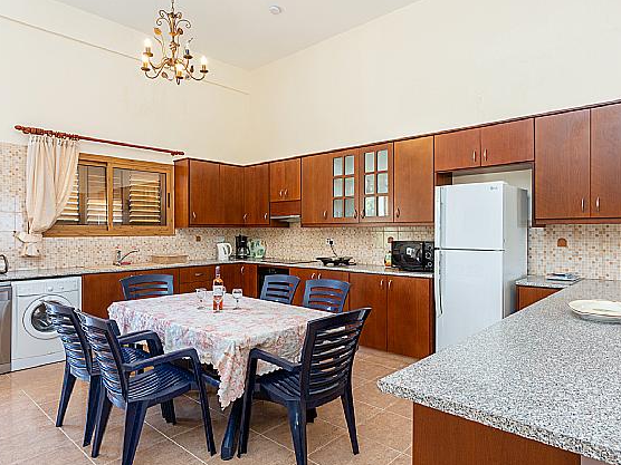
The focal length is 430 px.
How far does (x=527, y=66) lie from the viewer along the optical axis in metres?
3.99

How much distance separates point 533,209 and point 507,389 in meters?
2.90

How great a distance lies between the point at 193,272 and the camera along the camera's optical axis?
17.9 feet

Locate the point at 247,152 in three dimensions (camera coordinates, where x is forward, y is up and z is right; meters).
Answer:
(6.92, 1.27, -1.00)

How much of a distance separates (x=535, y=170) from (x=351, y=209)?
6.58 feet

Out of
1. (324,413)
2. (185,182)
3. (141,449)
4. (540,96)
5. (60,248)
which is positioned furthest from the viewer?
(185,182)

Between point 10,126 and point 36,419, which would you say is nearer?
point 36,419

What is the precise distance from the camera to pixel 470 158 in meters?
3.97

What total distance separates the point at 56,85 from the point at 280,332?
421 centimetres

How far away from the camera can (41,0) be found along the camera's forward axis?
4.75 m

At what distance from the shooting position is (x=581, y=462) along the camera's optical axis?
972 mm

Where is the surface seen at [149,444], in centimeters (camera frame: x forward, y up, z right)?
(261, -128, -97)

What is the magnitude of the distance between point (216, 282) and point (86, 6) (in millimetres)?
3868

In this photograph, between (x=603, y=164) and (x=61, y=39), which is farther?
(x=61, y=39)

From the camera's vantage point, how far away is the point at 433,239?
175 inches

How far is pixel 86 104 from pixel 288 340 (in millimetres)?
4156

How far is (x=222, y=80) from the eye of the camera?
21.3 ft

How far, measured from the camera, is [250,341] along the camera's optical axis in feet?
7.67

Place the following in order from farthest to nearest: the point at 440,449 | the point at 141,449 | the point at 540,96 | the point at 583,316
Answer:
the point at 540,96, the point at 141,449, the point at 583,316, the point at 440,449

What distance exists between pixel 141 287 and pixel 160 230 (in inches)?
70.2

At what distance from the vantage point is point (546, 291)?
335cm

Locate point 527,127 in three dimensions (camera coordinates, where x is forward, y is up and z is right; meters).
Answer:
(3.62, 0.89, 1.84)

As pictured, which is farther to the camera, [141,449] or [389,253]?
[389,253]
